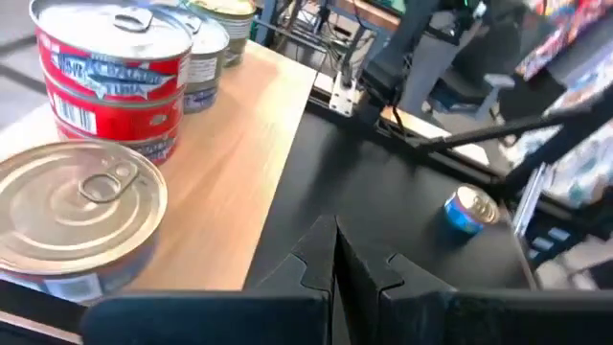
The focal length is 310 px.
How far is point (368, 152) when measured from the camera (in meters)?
0.620

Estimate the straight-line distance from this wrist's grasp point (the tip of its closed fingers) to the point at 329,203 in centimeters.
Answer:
37.9

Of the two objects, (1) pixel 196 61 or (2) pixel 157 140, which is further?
(1) pixel 196 61

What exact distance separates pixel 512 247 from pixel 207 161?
0.585 m

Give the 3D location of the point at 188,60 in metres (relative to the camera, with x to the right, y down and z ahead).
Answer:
(-0.081, -0.077, 0.207)

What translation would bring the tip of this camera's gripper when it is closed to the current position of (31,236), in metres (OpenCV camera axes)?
(-0.130, 0.007, 0.023)

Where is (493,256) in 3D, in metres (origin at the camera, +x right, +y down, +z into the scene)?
(0.326, 0.143, 0.541)

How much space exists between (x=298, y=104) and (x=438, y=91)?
1.988m

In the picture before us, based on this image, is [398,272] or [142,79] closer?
[398,272]

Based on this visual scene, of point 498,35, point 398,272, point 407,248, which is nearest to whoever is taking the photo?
point 398,272

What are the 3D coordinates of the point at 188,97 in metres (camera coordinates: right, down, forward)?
(-0.110, -0.072, 0.284)

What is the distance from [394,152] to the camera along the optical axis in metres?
0.653

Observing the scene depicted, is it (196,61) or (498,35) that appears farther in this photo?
(498,35)

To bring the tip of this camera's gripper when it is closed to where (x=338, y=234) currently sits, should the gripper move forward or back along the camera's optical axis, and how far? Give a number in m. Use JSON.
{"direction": "back", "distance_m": 0.021}

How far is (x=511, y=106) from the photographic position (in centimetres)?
314.0

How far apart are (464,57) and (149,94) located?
8.273ft

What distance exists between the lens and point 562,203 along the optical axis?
73.8 centimetres

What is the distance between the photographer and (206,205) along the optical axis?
23.7 cm

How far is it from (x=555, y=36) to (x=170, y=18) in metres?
3.883

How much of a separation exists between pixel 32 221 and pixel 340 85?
0.666 meters

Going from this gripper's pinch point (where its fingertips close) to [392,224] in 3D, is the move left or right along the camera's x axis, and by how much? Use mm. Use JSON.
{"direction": "right", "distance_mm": 126}

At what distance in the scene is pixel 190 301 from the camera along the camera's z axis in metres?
0.034

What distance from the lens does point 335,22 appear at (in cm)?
277.4

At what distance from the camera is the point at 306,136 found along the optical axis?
0.581 metres

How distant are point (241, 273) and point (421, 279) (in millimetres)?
168

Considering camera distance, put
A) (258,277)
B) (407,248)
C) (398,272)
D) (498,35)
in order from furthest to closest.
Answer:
(498,35)
(407,248)
(258,277)
(398,272)

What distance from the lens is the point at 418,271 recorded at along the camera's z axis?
0.217 feet
